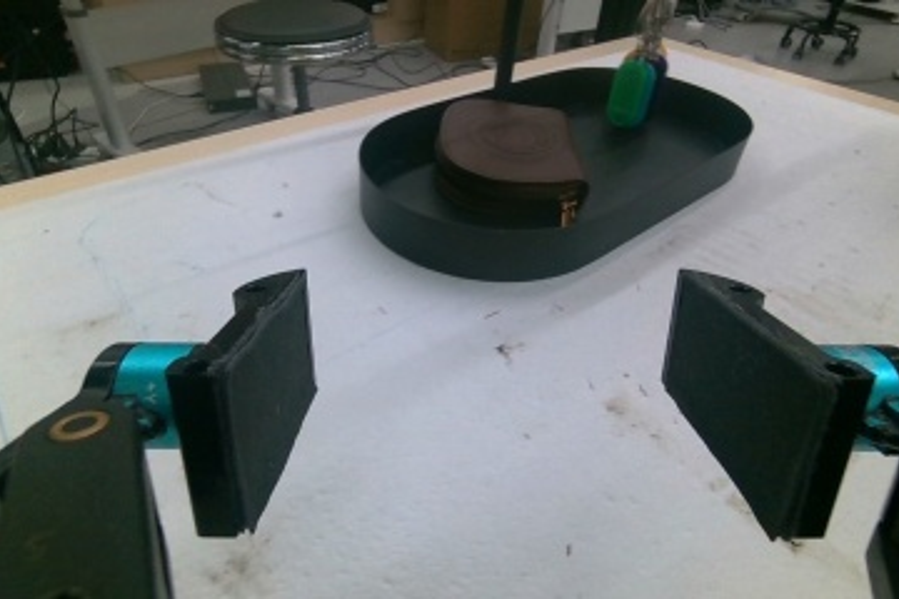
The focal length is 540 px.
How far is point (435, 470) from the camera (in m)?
0.188
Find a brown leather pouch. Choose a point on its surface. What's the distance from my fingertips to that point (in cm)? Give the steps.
Where the fingertips would meet: pixel (490, 308), depth ≈ 11.2 cm
Brown leather pouch: pixel (510, 175), depth ≈ 29.7 cm
Forward = object depth - fingertip depth = 29.7 - 11.2 = 18.5 cm
Right of the fingertips ≈ 2.7 cm
Down from the fingertips ≈ -7.0 cm
Total distance = √(forward² + right² + down²) = √(18.5² + 2.7² + (-7.0)²) = 20.0 cm
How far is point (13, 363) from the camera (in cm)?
21.7
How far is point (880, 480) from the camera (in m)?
0.192
